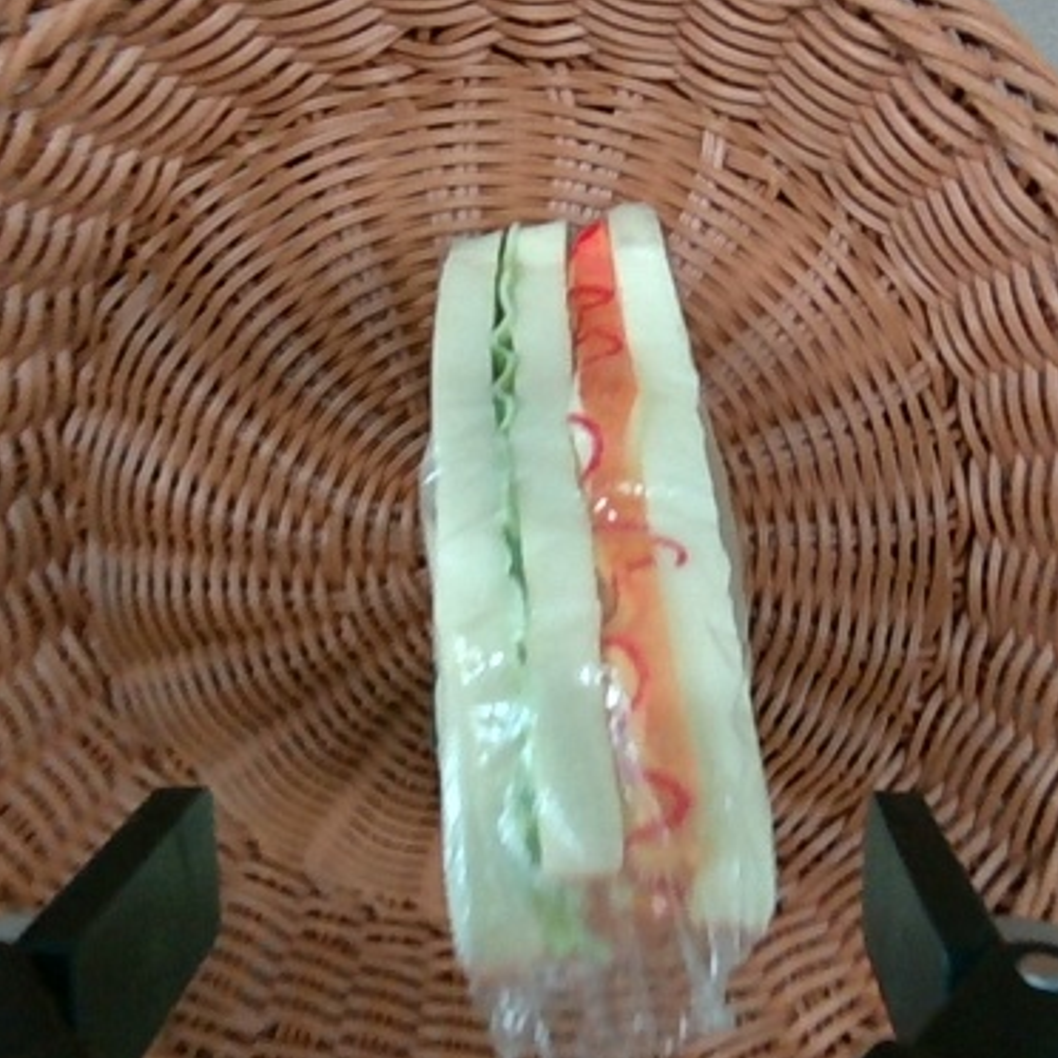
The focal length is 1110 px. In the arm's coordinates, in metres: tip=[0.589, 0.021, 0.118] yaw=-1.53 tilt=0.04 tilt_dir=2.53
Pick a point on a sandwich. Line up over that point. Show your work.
Sandwich: pixel (598, 615)
Spot straight below the gripper: (553, 780)
Error right in the image ≈ 0.007 m
Error up in the image ≈ 0.023 m
Image right, in the arm's axes = (cos(yaw), sin(yaw)) = (cos(-1.53), sin(-1.53)) = (0.041, -0.999)
Image up, in the arm's axes = (-sin(yaw), cos(yaw)) = (0.999, 0.041)
Move = error right × image right + error up × image up = 0.007 × (0.041, -0.999) + 0.023 × (0.999, 0.041) = (0.023, -0.006) m
New position = tip + move = (0.589, 0.021) + (0.023, -0.006) = (0.612, 0.015) m
Length of the move = √(0.023² + (-0.006)²) = 0.024 m
Lined up already (within 0.02 m)? 0.024 ≥ 0.02, so no
